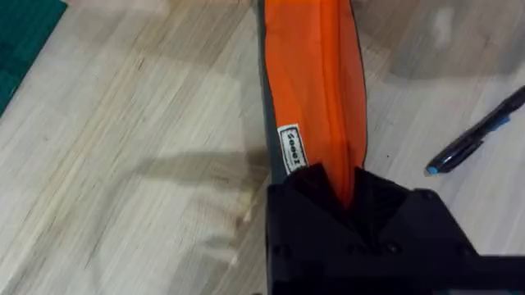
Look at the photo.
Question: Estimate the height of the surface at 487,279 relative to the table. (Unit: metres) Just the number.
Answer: 0.186

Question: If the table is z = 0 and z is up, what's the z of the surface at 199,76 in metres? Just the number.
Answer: 0.000

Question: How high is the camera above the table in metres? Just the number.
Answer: 0.260

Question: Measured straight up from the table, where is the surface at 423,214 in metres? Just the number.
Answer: 0.164

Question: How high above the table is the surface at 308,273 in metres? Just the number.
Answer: 0.180

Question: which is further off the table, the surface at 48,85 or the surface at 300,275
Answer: surface at 300,275

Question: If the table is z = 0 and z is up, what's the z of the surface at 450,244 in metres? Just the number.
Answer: 0.177

